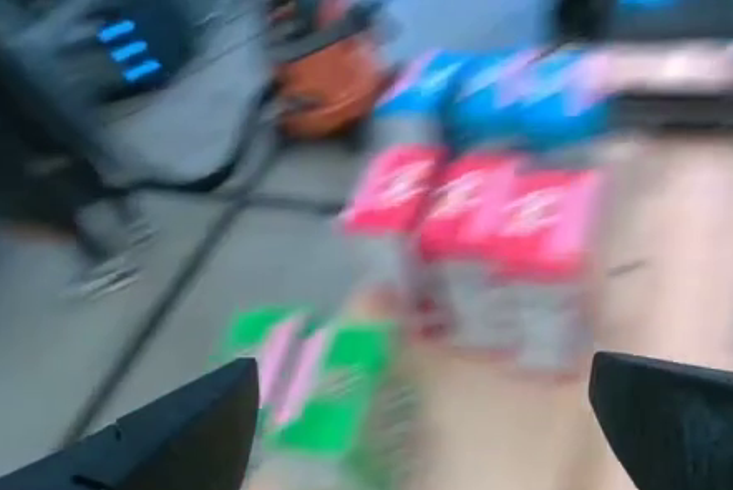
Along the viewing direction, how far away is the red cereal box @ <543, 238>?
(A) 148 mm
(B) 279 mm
B
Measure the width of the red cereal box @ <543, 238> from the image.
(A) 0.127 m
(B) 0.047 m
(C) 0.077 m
B
